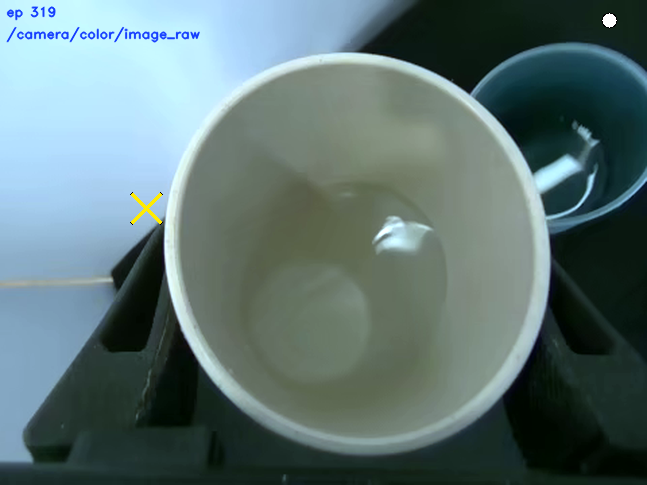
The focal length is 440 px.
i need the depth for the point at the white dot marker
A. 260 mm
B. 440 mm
A
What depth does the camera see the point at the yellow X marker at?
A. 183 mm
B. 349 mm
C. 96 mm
B
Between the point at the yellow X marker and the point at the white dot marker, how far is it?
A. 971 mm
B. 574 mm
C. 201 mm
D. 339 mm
D
